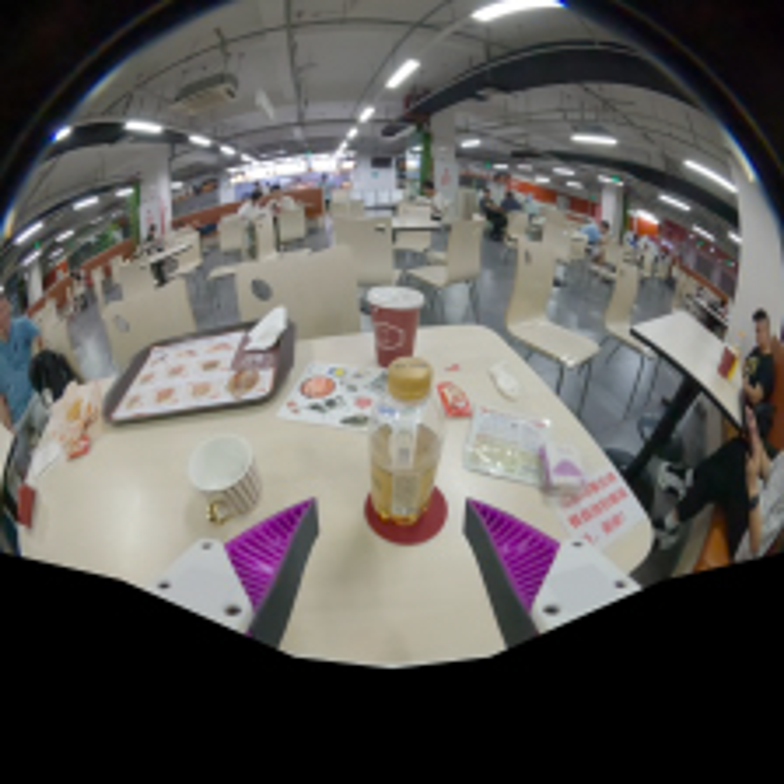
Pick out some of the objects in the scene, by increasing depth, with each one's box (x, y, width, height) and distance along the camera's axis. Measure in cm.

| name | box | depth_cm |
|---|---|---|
| plastic bottle | [368, 357, 76, 168] | 21.7 |
| red round coaster | [364, 486, 84, 60] | 30.4 |
| white striped mug | [189, 434, 73, 88] | 31.9 |
| clear plastic package | [466, 406, 84, 80] | 39.4 |
| red paper cup | [368, 287, 56, 81] | 46.0 |
| red snack packet | [438, 382, 34, 34] | 46.3 |
| brown serving tray | [102, 322, 196, 105] | 49.9 |
| beige chair | [234, 245, 126, 95] | 81.8 |
| beige chair | [602, 266, 56, 154] | 143.7 |
| beige chair | [504, 245, 94, 147] | 144.9 |
| beige chair | [332, 217, 67, 70] | 161.3 |
| beige chair | [406, 220, 77, 102] | 172.6 |
| beige chair | [217, 214, 28, 38] | 296.0 |
| beige chair | [276, 206, 32, 39] | 328.7 |

